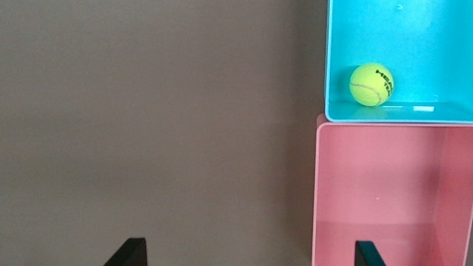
the ball grasp width - 6.8 centimetres
the ball depth value - 53.3 centimetres
